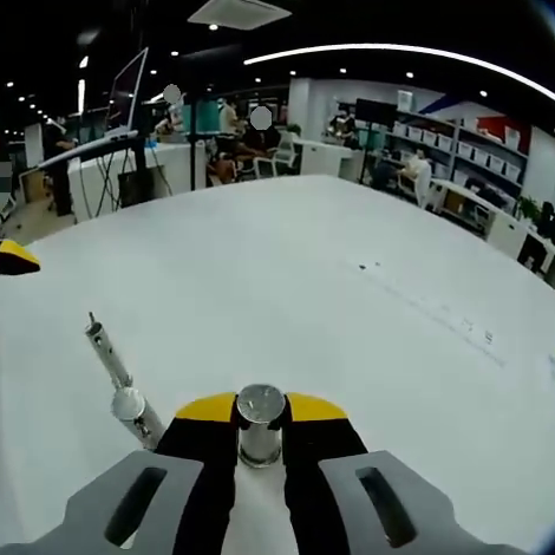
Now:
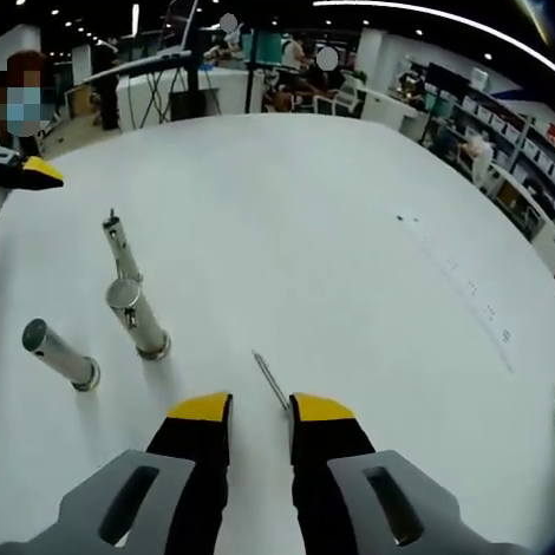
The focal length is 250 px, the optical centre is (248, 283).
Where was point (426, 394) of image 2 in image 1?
[429, 419]
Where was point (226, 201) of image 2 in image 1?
[195, 287]
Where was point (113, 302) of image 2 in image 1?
[121, 415]
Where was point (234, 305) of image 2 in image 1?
[228, 390]
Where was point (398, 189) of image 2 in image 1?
[353, 238]
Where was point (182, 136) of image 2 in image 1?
[138, 220]
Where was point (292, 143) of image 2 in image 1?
[245, 215]
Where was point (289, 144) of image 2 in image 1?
[243, 217]
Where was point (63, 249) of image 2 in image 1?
[42, 351]
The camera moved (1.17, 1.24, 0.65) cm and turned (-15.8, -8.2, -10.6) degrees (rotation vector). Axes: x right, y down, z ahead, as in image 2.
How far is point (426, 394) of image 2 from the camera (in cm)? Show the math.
Match in image 1: (429, 419)
Lens distortion: too large to triangulate
Depth by eye: about 14.7 cm
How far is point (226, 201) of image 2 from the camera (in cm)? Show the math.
Match in image 1: (195, 287)
Lens distortion: small
With the camera's turn undone = (195, 287) rotated by (15.8, 8.2, 10.6) degrees = (237, 211)
Parallax in x = 237 - 226 = 11 px
Pixels from centre = 237 - 248 = -11 px
Depth = (focal length * move right - pixels from centre * move ahead) / parallax = (250 * 1.17 - (-11) * 0.65) / 11 = (292.5 - (-7.15)) / 11 = 299.65 / 11 = 27.2 cm
